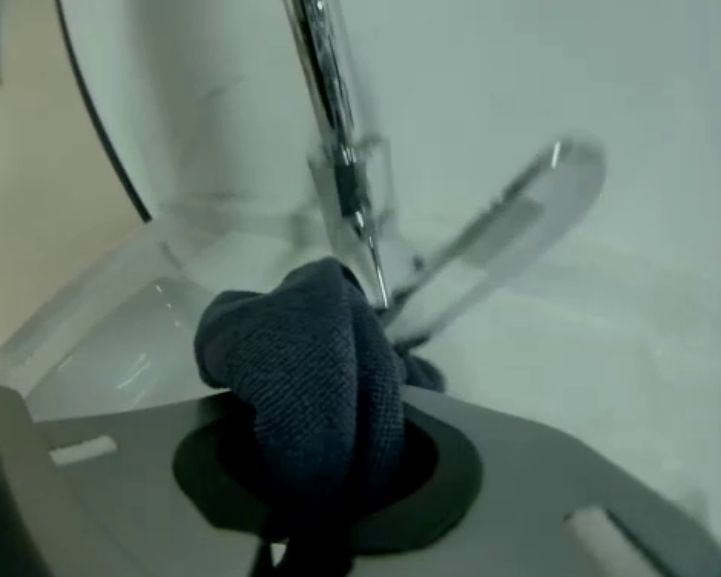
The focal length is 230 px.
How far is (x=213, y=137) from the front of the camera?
0.777 ft

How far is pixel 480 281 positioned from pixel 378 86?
0.525 ft

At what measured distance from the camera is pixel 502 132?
0.11 m

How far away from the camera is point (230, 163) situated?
0.26 metres

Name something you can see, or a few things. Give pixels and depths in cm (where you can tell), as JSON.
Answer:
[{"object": "chrome gooseneck faucet", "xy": [313, 29]}, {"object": "dark blue cloth", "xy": [313, 367], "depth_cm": 6.7}]

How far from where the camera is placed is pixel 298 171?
0.702 ft

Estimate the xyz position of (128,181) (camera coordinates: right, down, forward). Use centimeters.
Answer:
(-71.2, -31.2, 46.3)

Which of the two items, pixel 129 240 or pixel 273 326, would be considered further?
pixel 129 240

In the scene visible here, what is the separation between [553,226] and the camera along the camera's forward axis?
135 millimetres

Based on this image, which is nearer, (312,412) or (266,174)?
(312,412)

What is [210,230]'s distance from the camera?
0.33 metres

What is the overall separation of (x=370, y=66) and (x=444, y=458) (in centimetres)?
20.9

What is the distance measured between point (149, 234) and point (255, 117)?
1.171 feet

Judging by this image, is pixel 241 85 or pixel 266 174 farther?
pixel 266 174

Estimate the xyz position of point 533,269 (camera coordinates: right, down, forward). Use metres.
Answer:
(0.131, -0.012, 0.156)

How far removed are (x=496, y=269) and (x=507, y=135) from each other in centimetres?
9.9

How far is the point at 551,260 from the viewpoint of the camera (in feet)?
0.48

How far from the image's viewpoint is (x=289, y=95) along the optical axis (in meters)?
0.16
